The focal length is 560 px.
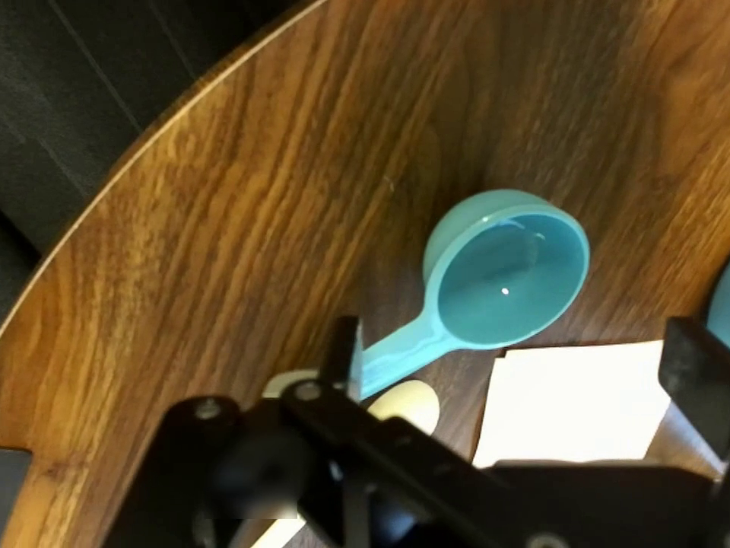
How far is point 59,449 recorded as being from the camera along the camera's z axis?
21.1 cm

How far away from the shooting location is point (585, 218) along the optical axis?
0.238m

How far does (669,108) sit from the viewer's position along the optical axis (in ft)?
0.744

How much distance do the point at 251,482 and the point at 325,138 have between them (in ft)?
0.380

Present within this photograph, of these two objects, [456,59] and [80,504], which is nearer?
[456,59]

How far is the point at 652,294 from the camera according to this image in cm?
27.3

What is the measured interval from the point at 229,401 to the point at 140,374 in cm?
10.9

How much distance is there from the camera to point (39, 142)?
1.098m

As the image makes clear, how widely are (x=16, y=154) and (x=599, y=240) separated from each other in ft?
3.796

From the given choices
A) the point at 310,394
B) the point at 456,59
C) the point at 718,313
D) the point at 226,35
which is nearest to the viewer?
the point at 310,394

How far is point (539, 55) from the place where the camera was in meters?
0.199

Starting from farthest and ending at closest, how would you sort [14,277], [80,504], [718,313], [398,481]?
1. [14,277]
2. [718,313]
3. [80,504]
4. [398,481]

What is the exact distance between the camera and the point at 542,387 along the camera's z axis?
27.5 cm

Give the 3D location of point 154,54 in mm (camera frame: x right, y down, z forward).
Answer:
(-391, -411, 1078)

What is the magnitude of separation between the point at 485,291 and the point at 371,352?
0.052 m

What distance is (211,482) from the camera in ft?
0.295

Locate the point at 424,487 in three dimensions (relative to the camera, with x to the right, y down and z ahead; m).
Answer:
(0.009, 0.031, 0.081)

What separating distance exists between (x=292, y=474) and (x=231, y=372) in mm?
108

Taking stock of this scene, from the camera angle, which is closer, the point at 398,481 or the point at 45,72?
the point at 398,481

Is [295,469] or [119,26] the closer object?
[295,469]

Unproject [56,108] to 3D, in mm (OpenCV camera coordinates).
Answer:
(-568, -306, 1079)

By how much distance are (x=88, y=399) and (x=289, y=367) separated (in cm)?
7.1

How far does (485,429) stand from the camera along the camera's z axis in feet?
0.902
